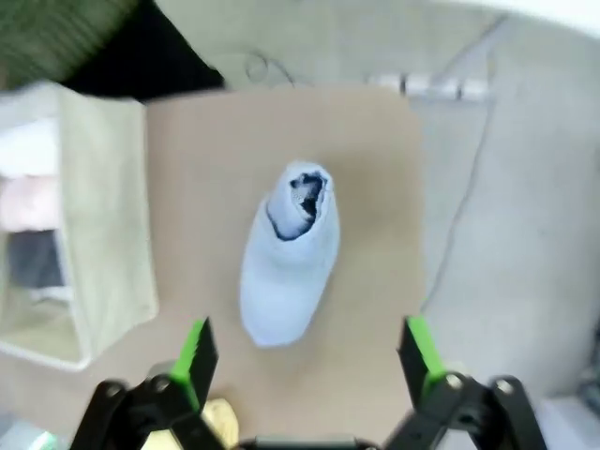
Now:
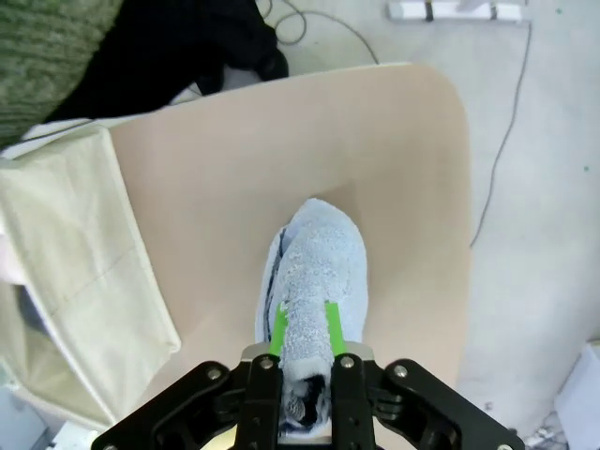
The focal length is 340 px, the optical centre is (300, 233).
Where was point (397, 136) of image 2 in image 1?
[365, 134]
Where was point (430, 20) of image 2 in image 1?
[404, 95]
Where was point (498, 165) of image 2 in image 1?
[453, 229]
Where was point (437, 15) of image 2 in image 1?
[409, 90]
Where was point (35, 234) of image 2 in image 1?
[75, 150]
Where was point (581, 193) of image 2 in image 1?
[533, 258]
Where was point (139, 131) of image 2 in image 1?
[167, 111]
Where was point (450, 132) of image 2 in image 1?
[404, 135]
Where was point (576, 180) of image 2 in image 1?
[528, 245]
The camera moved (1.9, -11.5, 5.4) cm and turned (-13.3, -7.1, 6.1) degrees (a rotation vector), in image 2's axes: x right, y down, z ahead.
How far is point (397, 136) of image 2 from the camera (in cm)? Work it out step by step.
Same point in image 1: (365, 134)
Lens distortion: small
With the camera's turn undone = (365, 134) rotated by (13.3, 7.1, -6.1) degrees = (403, 25)
Disparity in y = 25 - 136 = -111 px
Pixels from centre = 25 - 233 = -208 px
Depth = (focal length · move down - pixels from centre · move ahead) / disparity = (340 · (-11.5) - (-208) · 5.4) / (-111) = (-3910 - (-1123.2)) / (-111) = -2786.8 / (-111) = 25.1 cm
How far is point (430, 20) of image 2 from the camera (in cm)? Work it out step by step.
Same point in image 1: (404, 95)
Lens distortion: too large to triangulate
Depth by eye ≈ 89.8 cm
